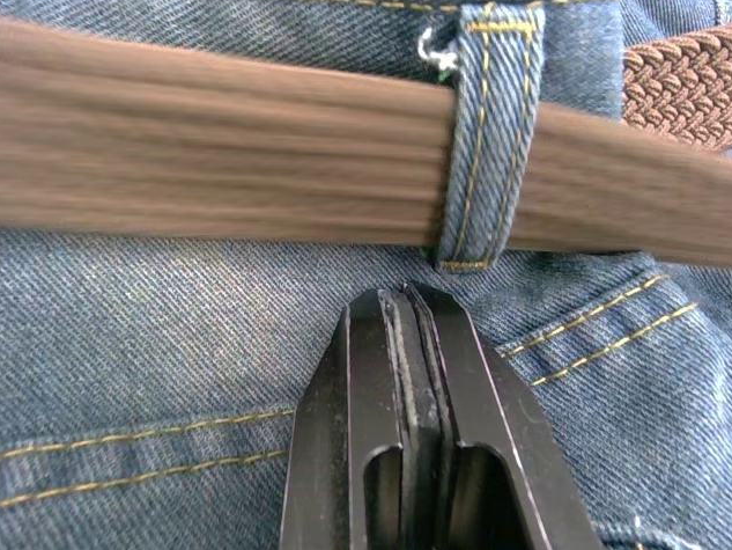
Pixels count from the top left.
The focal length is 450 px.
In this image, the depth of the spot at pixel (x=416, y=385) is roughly 0.07 m.
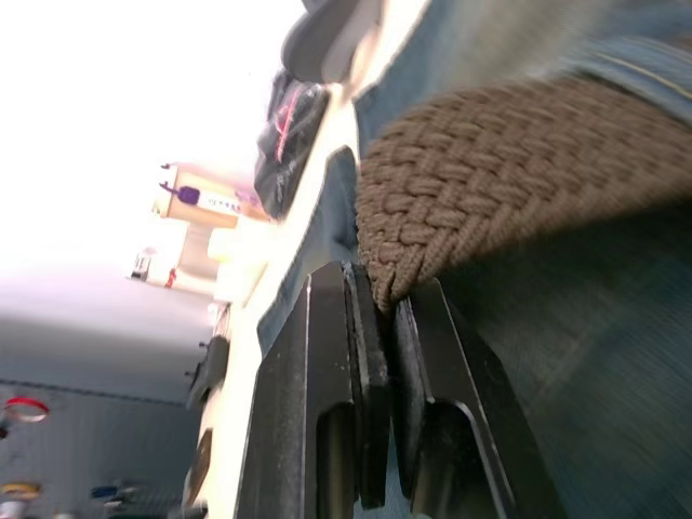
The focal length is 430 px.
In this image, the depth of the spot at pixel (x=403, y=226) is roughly 0.07 m.
